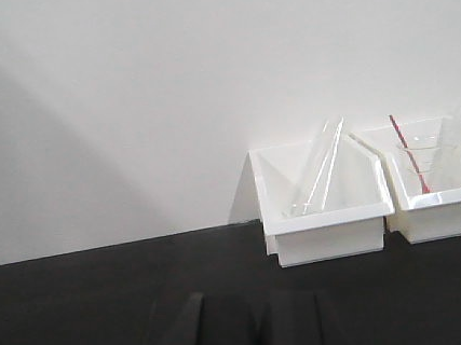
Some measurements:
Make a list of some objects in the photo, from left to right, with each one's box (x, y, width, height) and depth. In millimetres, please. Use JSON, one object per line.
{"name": "white plastic bin", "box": [249, 136, 145, 131], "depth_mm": 704}
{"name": "clear glass tube", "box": [285, 119, 58, 99], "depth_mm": 816}

